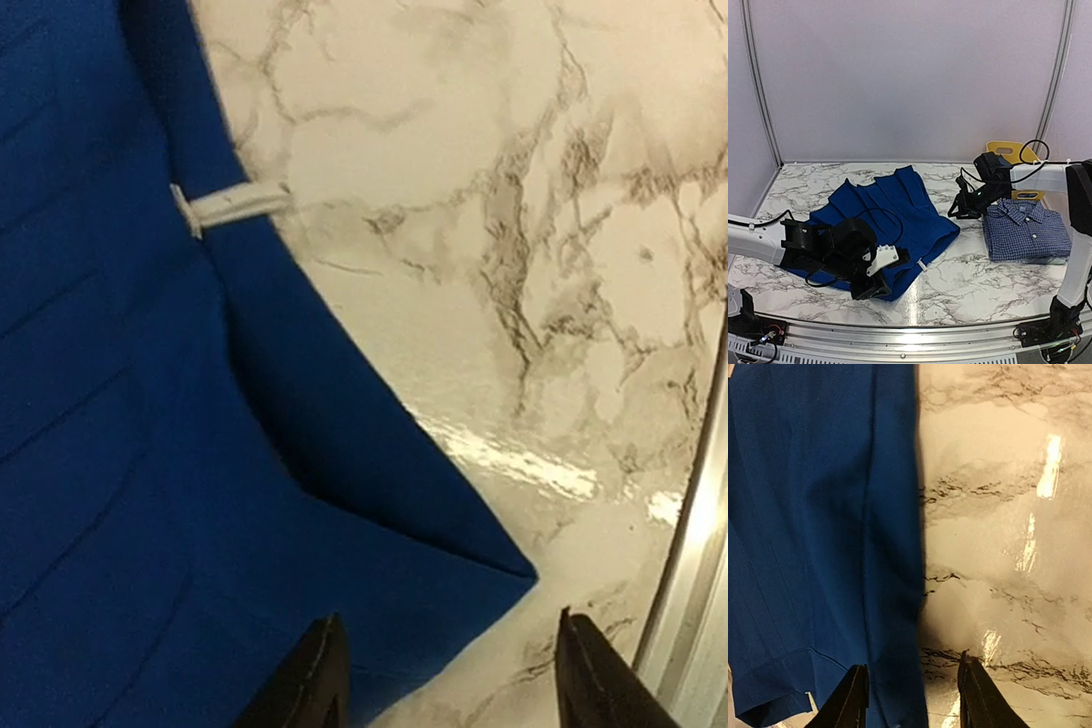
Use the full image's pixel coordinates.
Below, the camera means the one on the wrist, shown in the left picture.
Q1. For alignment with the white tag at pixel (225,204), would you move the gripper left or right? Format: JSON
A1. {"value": "left"}

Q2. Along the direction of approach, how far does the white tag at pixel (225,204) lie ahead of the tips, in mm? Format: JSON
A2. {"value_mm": 131}

